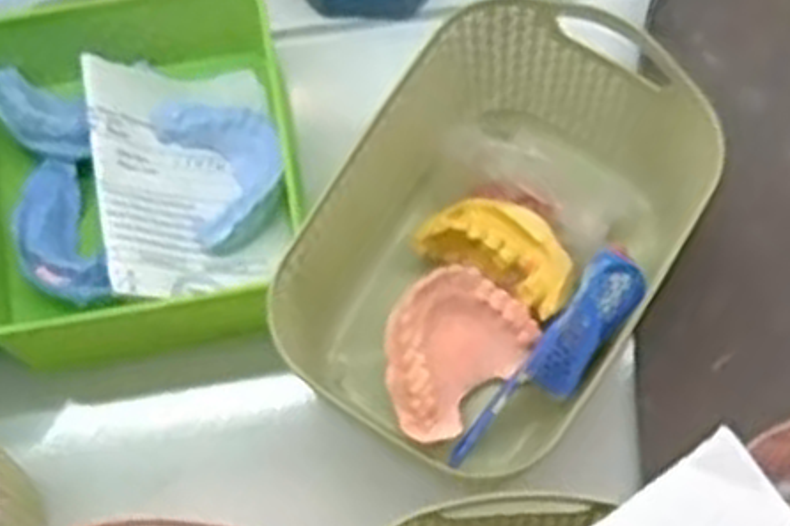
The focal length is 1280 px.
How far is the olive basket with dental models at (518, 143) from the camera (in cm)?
50.0
